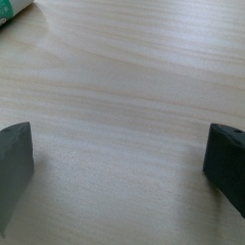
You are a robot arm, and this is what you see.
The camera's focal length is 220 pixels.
As for pixel (58, 90) and pixel (138, 33), the farther away is pixel (138, 33).
By my estimate, pixel (171, 33) is 0.152 metres from the camera.
The distance between the lens and pixel (143, 114) is 0.120 metres.
